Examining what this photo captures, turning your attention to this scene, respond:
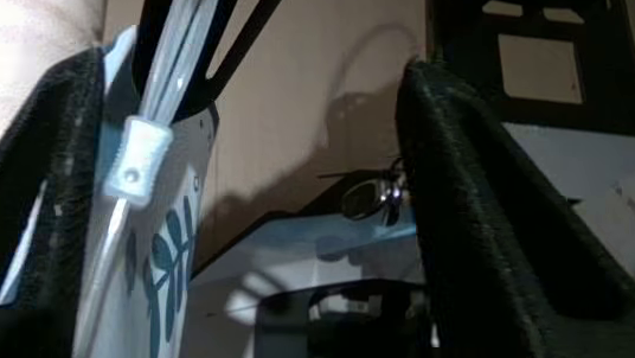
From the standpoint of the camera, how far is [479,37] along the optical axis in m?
0.582

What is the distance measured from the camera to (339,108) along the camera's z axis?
119.6 centimetres

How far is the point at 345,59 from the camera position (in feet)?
4.039

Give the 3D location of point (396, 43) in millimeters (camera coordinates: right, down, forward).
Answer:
(122, -222, 1273)

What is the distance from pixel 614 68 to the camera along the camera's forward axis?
0.592 m

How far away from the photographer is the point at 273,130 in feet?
3.764

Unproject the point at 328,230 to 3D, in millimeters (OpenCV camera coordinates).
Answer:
(7, 53, 844)

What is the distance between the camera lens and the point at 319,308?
0.889 meters

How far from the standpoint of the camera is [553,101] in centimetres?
57.2

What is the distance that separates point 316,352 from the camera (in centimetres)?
81.3

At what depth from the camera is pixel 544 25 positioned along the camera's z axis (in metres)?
0.600
